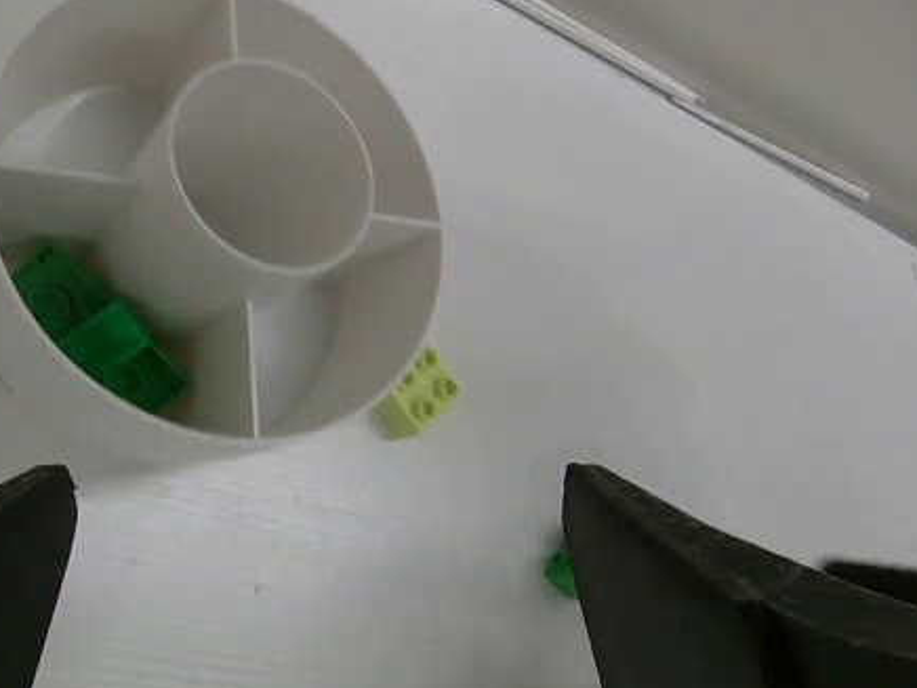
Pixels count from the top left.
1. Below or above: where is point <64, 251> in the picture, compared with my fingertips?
In the picture, point <64, 251> is above the fingertips.
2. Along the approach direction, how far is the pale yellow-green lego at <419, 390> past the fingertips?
146 mm from the fingertips.
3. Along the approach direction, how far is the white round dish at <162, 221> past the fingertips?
95 mm from the fingertips.
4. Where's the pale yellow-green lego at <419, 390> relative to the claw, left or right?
Going by the photo, right.
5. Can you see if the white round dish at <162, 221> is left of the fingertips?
yes
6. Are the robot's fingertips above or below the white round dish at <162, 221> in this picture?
The robot's fingertips appear below the white round dish at <162, 221> in the picture.
